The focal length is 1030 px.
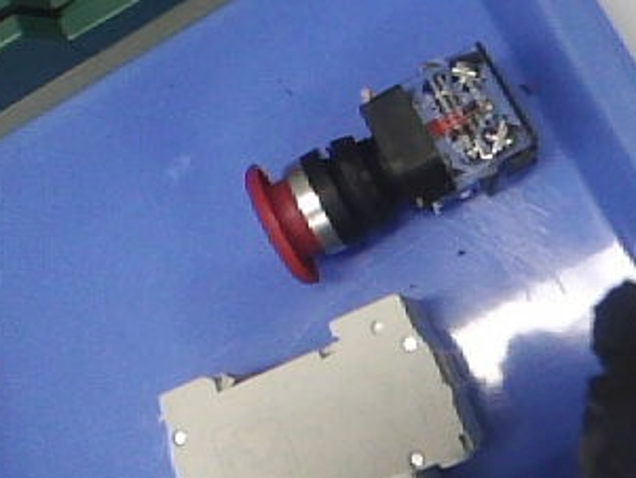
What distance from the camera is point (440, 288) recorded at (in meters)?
0.303

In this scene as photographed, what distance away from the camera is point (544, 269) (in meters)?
0.296

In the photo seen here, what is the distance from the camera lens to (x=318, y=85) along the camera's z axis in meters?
0.320

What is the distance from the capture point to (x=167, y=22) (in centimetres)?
32.5

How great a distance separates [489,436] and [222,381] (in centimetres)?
7.6

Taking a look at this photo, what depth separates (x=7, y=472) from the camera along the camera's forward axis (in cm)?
33.1

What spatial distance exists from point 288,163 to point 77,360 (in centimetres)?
9.2

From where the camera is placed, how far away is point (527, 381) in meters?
0.294

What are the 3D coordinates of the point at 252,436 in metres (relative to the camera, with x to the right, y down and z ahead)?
(-0.017, 0.051, 0.274)

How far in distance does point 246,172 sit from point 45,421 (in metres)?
0.108

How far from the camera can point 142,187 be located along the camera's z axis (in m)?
0.331

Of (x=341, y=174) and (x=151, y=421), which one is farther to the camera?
(x=151, y=421)

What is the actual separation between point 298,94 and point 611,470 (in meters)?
0.223

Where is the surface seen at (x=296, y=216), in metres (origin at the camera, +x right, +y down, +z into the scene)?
(-0.006, -0.006, 0.285)

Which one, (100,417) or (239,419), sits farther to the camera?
(100,417)

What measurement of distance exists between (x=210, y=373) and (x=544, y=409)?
3.88 inches

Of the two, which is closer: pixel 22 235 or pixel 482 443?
pixel 482 443

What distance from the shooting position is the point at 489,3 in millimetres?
306

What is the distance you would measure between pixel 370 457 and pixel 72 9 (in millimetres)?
160

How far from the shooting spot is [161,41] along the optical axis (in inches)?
13.15

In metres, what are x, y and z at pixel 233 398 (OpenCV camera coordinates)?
(-0.022, 0.042, 0.277)
